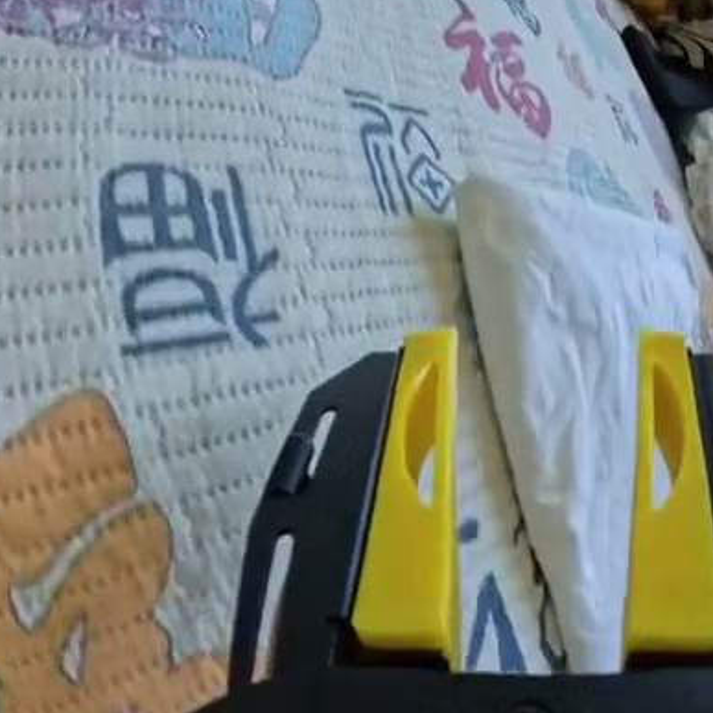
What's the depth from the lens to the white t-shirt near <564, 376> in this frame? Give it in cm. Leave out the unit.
23.9
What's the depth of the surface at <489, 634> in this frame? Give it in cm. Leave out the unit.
19.1
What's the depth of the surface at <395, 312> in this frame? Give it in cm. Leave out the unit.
21.3
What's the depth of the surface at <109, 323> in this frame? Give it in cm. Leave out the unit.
15.0
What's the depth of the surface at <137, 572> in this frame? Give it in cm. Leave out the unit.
13.5
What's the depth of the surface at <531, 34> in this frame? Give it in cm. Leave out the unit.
38.1
